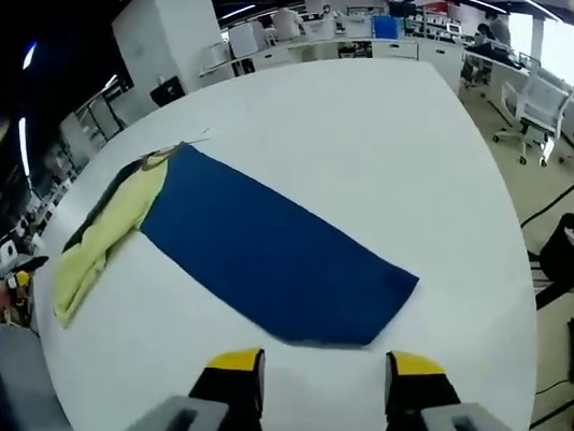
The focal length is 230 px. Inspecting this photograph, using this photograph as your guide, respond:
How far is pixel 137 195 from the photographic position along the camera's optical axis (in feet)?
1.11

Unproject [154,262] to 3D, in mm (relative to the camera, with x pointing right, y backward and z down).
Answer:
(-151, -219, 47)

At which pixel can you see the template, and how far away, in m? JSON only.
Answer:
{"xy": [276, 257], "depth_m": 0.174}

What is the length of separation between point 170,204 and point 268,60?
7.410 ft

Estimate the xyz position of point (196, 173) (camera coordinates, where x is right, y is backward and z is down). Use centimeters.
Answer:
(-13.3, -30.9, -6.3)

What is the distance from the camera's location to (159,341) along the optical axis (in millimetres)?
154

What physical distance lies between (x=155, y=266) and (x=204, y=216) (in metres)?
0.08

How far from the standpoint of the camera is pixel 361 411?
3.42 inches

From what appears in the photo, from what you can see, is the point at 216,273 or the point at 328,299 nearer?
the point at 328,299

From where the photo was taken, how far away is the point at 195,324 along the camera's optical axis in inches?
6.15

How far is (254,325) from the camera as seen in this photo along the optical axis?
0.14 m

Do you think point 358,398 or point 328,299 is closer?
point 358,398

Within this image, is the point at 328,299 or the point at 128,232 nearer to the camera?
the point at 328,299

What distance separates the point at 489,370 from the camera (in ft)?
0.23

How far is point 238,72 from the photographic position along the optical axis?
2946 mm

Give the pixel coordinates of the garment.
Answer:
[99, 235]

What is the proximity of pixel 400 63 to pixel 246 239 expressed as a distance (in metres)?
0.74

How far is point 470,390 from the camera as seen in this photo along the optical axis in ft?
0.23

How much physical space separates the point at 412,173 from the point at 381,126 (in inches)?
4.34
